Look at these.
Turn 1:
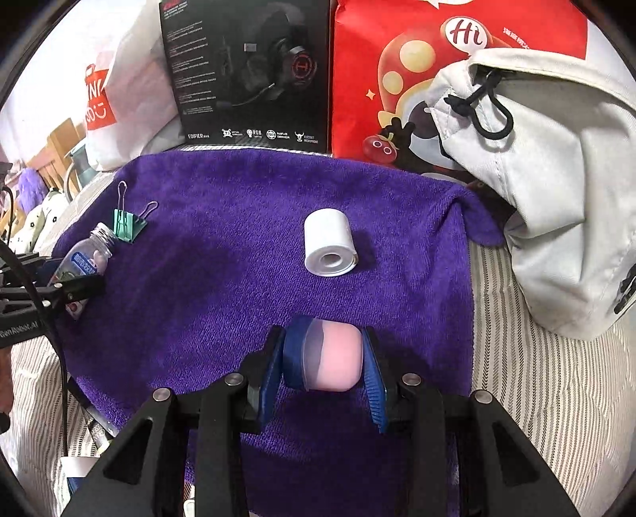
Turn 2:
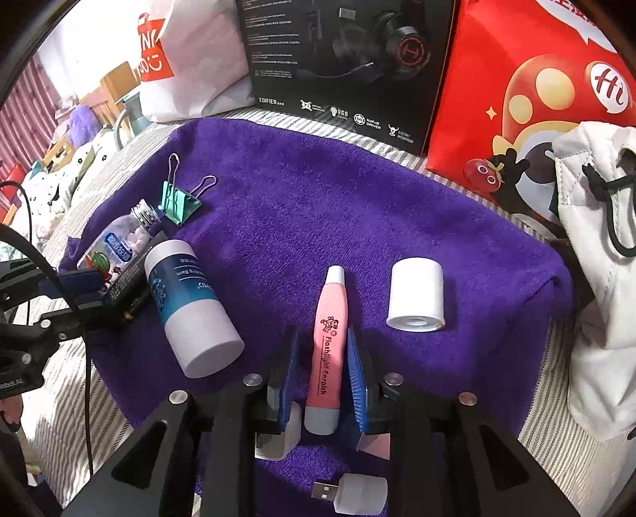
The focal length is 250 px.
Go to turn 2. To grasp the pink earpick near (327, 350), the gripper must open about 1.5 centimetres.
